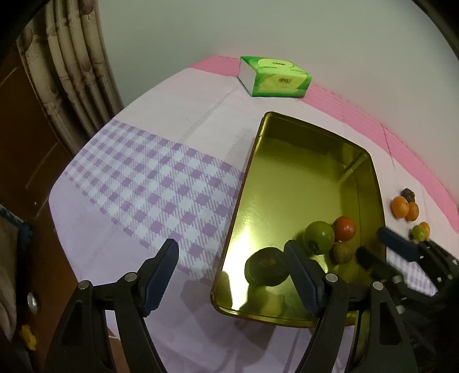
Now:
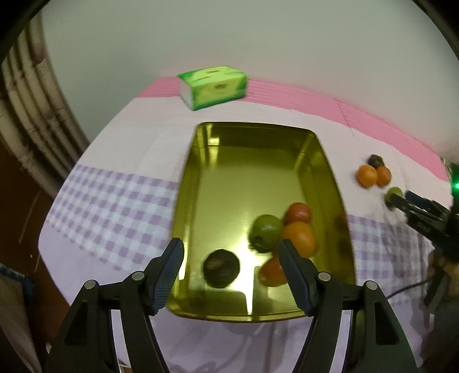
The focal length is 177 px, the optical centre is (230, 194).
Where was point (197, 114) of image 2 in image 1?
[255, 101]
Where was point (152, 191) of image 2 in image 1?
[201, 167]
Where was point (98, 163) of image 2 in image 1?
[139, 123]
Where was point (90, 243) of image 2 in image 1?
[115, 208]
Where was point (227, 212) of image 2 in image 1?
[280, 209]
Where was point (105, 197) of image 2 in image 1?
[143, 161]
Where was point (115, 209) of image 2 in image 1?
[153, 176]
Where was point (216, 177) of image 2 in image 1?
[272, 170]
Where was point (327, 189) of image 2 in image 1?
[371, 211]
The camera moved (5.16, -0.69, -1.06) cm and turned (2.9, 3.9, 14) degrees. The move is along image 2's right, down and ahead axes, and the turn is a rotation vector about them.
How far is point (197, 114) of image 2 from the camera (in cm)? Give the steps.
Same point in image 1: (255, 101)
Lens distortion: too large to triangulate
Depth ~ 32.6 cm
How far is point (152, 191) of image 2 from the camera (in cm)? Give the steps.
Same point in image 1: (201, 167)
Lens distortion: too large to triangulate
Depth ~ 22.7 cm
